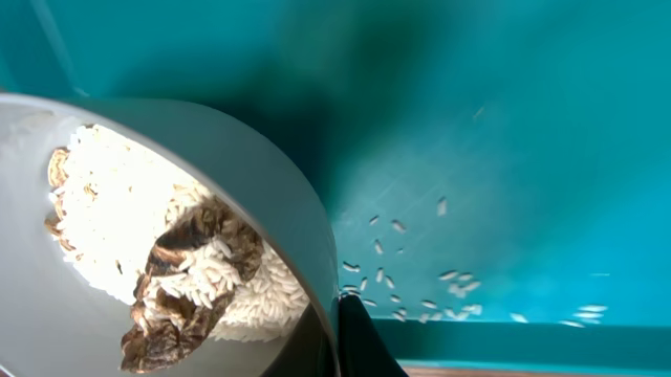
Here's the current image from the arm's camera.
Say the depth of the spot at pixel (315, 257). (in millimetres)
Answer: ~85 mm
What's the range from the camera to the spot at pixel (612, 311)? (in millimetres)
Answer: ~149 mm
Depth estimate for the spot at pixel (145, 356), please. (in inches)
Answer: ~3.8 in
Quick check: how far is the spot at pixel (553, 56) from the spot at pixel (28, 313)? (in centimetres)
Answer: ~18.9 cm
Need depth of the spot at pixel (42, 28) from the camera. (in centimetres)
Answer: ~11.9 cm
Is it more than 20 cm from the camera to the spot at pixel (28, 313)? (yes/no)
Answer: no
